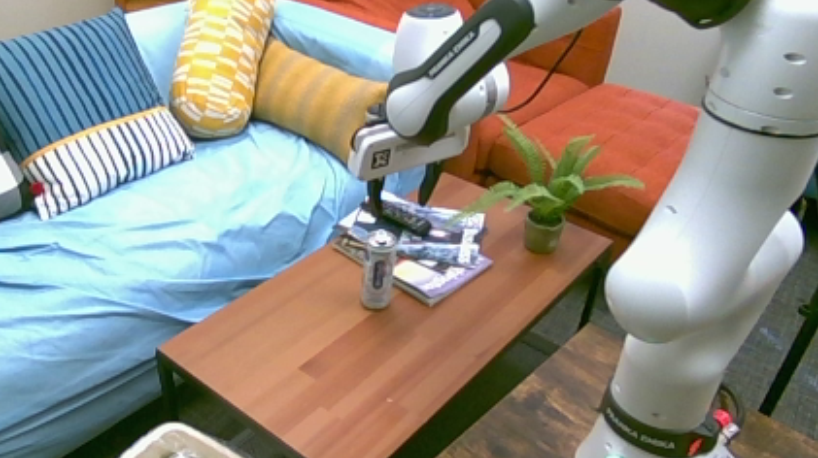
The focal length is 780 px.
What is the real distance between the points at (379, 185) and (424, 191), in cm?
10.7
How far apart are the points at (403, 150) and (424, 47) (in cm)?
17.5
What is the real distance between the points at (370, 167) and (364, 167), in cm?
1.1
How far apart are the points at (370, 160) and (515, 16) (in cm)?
35.8
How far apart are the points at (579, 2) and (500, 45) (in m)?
0.090
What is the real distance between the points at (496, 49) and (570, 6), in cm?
8.6
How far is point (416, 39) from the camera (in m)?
1.024
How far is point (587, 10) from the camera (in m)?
0.809
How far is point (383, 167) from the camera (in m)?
1.159
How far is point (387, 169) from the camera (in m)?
1.165
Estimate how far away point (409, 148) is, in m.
1.159
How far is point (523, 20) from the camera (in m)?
0.820
